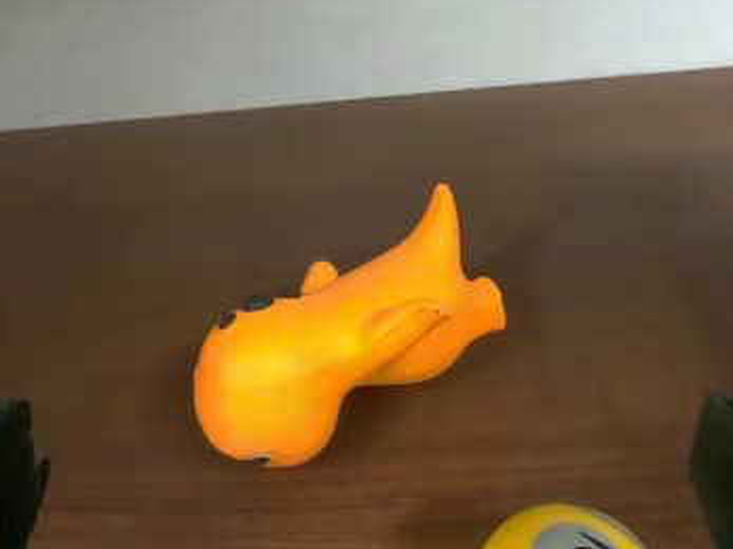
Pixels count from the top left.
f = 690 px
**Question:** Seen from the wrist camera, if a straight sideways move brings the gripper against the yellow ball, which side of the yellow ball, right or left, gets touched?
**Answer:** Left.

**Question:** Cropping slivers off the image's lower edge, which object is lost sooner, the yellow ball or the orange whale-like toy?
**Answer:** The yellow ball.

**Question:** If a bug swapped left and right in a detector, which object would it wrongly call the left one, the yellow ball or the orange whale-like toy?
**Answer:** The yellow ball.

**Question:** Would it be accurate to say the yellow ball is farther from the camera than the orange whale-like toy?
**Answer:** No.

